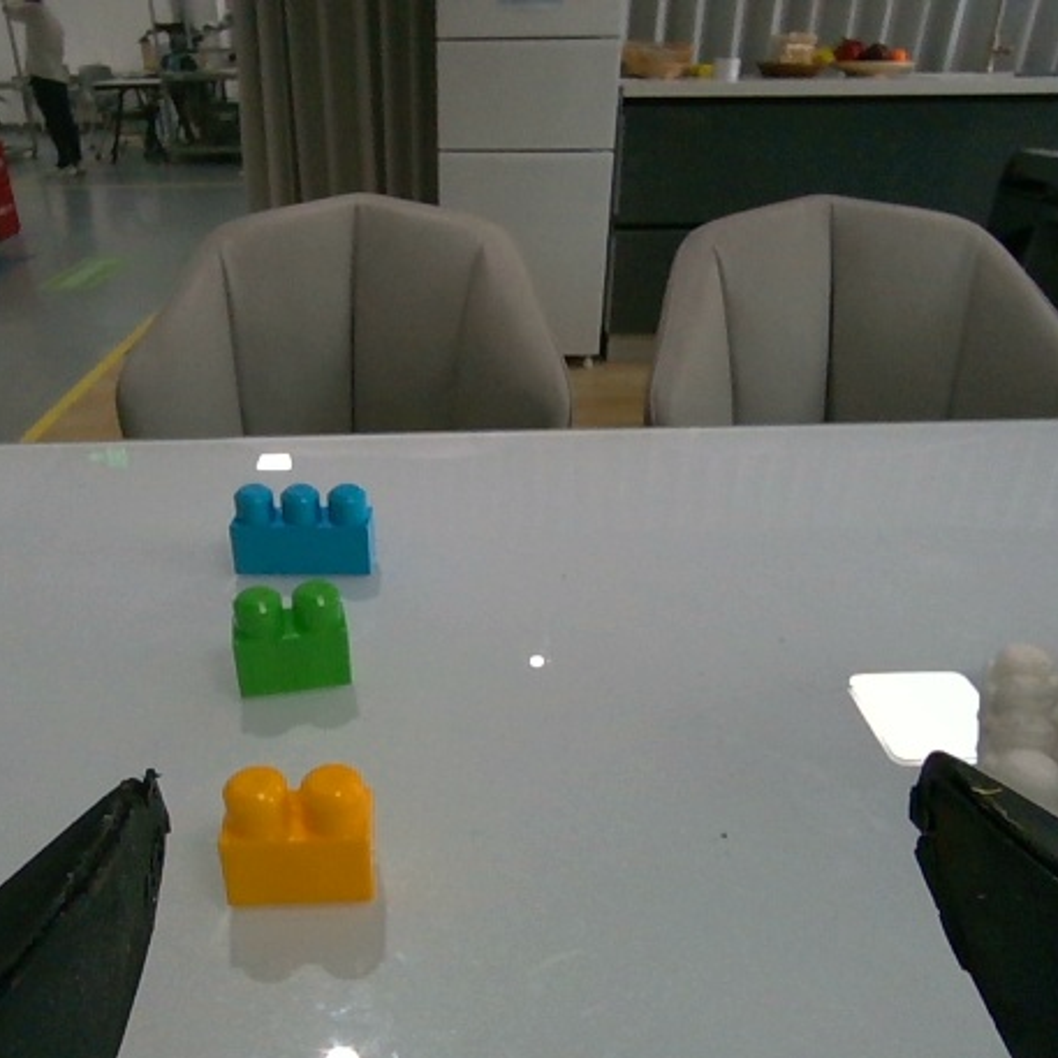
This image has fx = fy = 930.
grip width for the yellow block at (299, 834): 64 mm.
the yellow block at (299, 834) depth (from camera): 378 mm.
